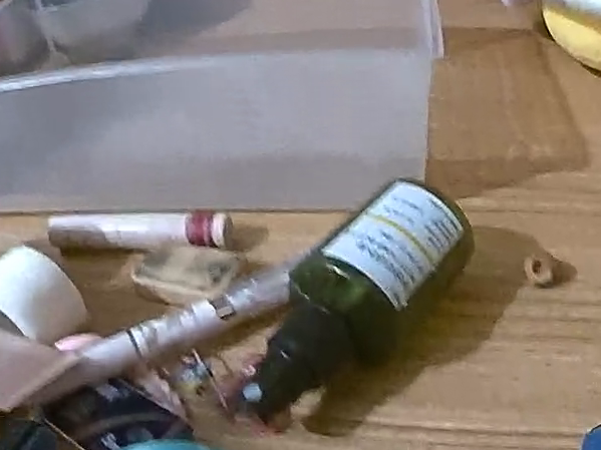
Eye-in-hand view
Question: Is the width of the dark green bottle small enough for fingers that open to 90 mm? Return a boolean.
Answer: true

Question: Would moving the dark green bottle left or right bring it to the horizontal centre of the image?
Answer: left

